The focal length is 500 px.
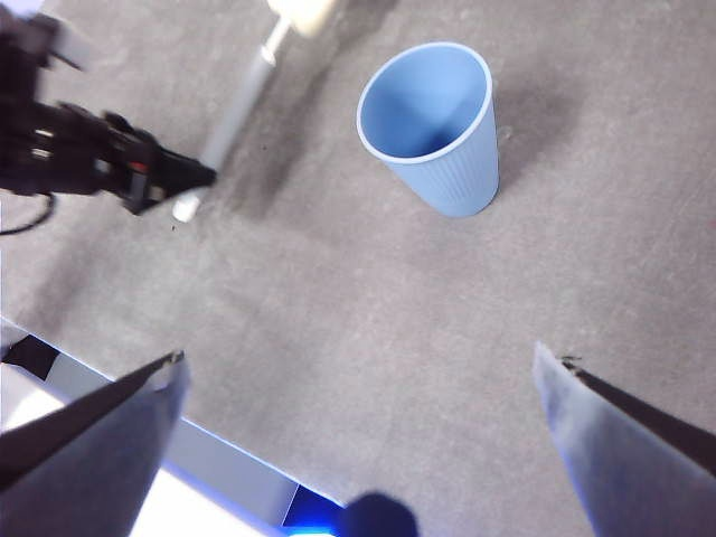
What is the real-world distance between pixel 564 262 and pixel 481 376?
0.314 feet

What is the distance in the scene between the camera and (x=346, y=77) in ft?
1.567

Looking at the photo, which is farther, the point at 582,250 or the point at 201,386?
the point at 201,386

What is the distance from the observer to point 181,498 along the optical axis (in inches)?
15.69

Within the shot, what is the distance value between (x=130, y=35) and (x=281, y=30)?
0.297 metres

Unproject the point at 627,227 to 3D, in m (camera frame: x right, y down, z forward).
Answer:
(0.172, -0.026, 0.334)

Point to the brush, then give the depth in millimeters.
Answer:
[241, 107], 520 millimeters

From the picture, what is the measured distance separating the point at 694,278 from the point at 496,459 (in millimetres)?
165

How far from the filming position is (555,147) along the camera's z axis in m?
0.373

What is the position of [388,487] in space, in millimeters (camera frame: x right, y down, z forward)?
(15, 149, 341)

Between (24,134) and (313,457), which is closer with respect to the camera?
(24,134)

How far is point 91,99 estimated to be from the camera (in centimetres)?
63.7

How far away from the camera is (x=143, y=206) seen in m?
0.396

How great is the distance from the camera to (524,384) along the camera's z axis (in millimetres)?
328

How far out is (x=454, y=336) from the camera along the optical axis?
0.356m

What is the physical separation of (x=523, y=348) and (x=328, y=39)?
0.356 m

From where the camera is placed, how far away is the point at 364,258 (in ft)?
1.334

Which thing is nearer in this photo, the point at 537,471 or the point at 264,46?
the point at 537,471
